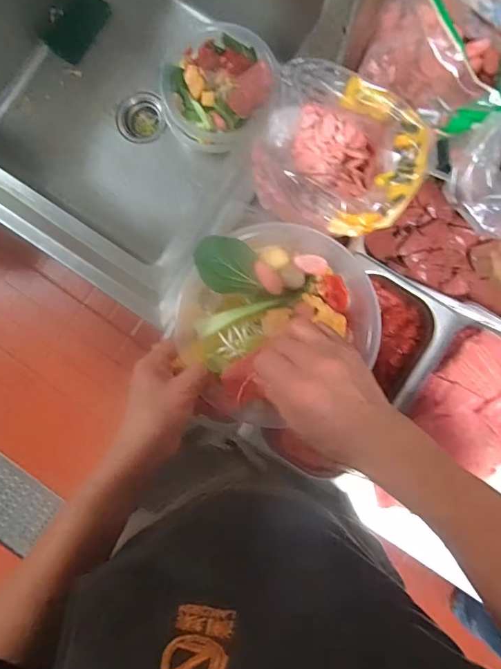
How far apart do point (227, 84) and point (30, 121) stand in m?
0.453

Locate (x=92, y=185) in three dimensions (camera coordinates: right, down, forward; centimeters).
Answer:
(-35.7, -33.6, 91.9)

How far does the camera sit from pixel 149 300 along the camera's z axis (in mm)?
656

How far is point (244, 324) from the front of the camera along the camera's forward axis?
1.579 feet

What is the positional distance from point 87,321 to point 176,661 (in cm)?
139.7

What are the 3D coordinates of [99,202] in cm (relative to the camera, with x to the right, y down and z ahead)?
(-34.1, -29.8, 91.6)

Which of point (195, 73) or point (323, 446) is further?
point (195, 73)

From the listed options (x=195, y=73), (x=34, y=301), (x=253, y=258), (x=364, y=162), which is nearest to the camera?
(x=253, y=258)

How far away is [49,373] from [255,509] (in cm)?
135.7

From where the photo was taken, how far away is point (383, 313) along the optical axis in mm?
644

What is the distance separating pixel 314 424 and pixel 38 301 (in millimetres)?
1415

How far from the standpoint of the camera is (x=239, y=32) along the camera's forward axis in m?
0.789

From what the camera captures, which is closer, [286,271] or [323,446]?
[323,446]

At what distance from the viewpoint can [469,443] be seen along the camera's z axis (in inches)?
23.08

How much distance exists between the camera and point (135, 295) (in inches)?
26.12

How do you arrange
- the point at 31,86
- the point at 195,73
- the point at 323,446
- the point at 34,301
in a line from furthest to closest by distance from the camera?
1. the point at 34,301
2. the point at 31,86
3. the point at 195,73
4. the point at 323,446

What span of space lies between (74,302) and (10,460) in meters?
0.617

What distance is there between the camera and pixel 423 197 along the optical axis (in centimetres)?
61.4

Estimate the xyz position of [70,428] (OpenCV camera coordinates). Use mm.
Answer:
(-659, 341, 1508)

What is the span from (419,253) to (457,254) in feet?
0.215

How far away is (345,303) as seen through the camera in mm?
495

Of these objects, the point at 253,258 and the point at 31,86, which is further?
the point at 31,86

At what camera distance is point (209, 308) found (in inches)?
18.94
